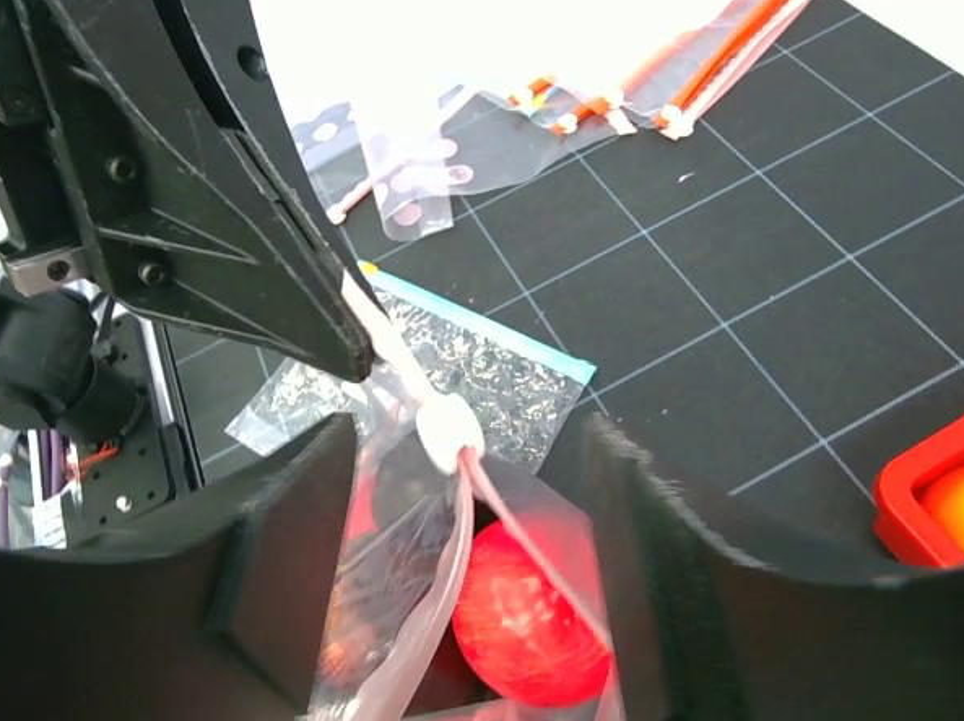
[request] What's the left-right separation from the fingertips to the red round fruit at (525, 642), in millimetres? A rough figure will do. Positive means right.
[reply] 21
